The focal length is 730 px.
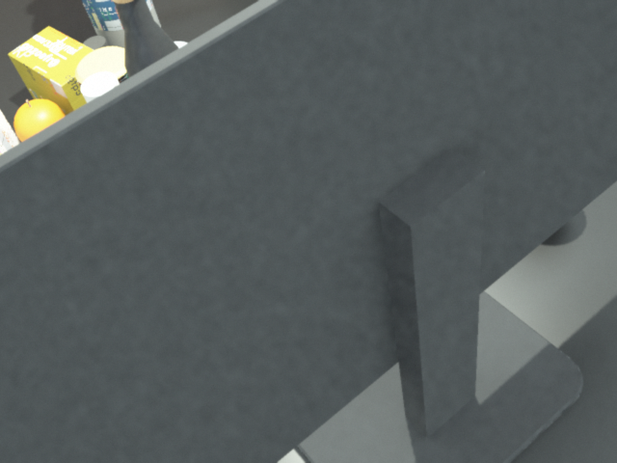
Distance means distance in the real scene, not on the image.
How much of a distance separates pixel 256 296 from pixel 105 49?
0.533 m

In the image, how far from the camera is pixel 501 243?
533 mm

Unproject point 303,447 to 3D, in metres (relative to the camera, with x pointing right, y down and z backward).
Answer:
(-0.004, 0.177, -0.599)

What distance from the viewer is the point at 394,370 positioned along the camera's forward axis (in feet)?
2.068

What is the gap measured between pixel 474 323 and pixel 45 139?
1.152 ft

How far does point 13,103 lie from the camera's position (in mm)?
980

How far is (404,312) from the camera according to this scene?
462mm

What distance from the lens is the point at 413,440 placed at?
58.9 centimetres

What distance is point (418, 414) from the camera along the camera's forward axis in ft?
1.860

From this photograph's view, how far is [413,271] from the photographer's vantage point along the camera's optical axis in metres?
0.414

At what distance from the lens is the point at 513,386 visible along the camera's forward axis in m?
0.605

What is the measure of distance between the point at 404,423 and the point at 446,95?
31.5 centimetres

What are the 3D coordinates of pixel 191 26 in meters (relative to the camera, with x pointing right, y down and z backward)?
(-0.166, -0.290, -1.027)

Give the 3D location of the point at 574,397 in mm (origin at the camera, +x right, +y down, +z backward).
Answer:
(214, 134, -592)

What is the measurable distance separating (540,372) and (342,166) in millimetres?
339

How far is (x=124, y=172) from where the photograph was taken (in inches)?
10.85
